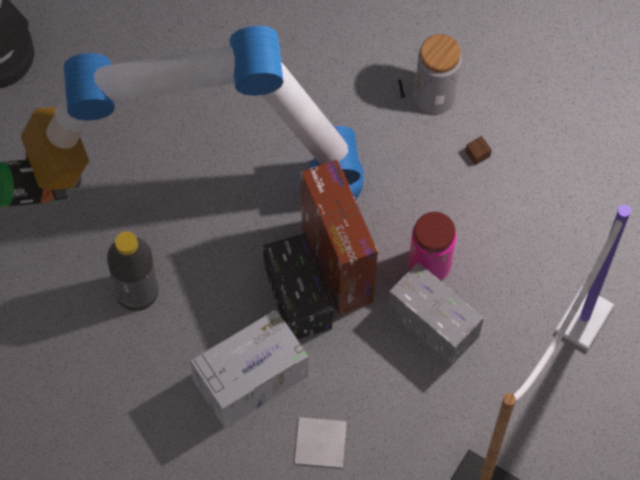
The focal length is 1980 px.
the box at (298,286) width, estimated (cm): 7
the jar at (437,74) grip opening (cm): 6
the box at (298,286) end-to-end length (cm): 14
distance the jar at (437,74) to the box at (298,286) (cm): 37
